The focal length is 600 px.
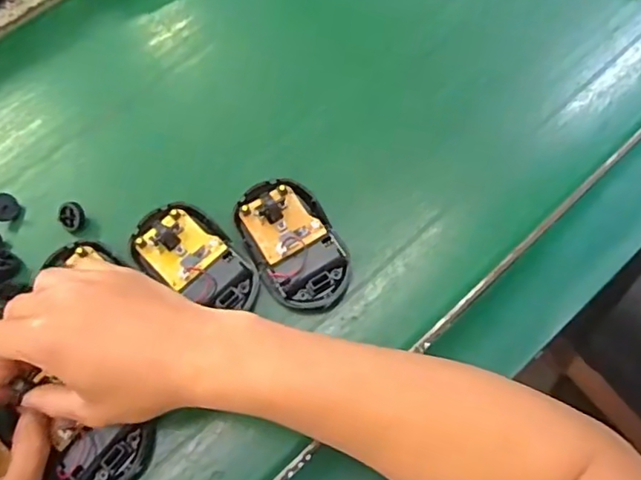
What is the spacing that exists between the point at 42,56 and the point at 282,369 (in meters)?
0.341

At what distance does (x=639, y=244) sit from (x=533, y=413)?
170mm

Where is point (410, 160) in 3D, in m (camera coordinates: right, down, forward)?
(0.082, -0.072, 0.541)

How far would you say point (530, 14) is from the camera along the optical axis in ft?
1.646

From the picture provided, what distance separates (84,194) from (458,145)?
12.43 inches

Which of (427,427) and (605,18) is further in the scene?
(605,18)

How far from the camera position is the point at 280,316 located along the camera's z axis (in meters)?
0.392

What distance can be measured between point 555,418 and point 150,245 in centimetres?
26.8

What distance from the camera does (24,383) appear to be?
0.346 metres

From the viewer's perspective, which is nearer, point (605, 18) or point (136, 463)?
point (136, 463)

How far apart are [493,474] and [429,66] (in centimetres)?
34.9

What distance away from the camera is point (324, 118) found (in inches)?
21.02

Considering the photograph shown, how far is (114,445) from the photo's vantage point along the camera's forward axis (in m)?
0.359

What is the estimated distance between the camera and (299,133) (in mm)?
529

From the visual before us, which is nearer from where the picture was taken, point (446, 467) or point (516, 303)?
point (446, 467)

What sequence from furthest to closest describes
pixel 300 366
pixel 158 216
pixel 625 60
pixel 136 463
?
pixel 625 60
pixel 158 216
pixel 136 463
pixel 300 366

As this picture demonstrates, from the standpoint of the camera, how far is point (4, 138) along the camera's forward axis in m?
0.444

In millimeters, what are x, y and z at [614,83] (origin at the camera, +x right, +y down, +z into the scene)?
(239, -128, 488)

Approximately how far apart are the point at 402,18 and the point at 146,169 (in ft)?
0.835

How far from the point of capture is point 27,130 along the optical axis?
0.448m

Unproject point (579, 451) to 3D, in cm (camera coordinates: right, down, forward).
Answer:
(13.0, 10.6, 30.3)

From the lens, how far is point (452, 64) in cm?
52.0

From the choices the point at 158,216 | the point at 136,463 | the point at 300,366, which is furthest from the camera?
the point at 158,216
